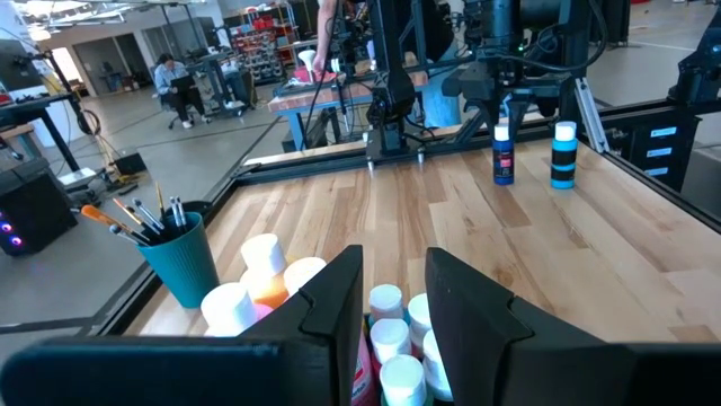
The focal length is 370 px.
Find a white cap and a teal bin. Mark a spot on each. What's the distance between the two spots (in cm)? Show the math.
White cap: pixel (401, 371), depth ≈ 21.9 cm
Teal bin: pixel (178, 258), depth ≈ 43.2 cm
Offset across the image ≈ 24.5 cm
Depth offset = 43.2 - 21.9 = 21.3 cm
Distance = sqrt(offset across the image^2 + depth offset^2) = sqrt(24.5^2 + 21.3^2) = 32.5 cm
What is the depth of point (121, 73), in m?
4.693
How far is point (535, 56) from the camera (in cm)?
67.7
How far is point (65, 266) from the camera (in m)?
2.508
